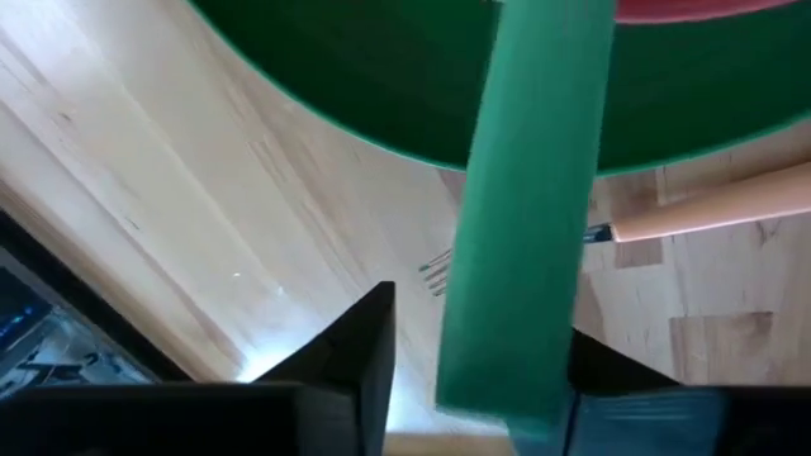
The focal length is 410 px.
**Question:** Check the wrist cam and decide if the hand goes up or down to aim at the peach handle. Answer in a sentence.
**Answer:** Per the wrist feed, pointing the jaws at the peach handle needs a move up.

**Question:** Is the peach handle sitting left or right of the fingertips? Answer in a sentence.
**Answer:** With the gripper as reference, the peach handle sits to the right.

**Question:** How far must the jaws travel forward to reach the level of the peach handle? In cm, please. Answer in a sentence.
**Answer:** Ignoring sideways offset, the peach handle is ahead of the fingertips along the gripper's axis by 6.0 cm.

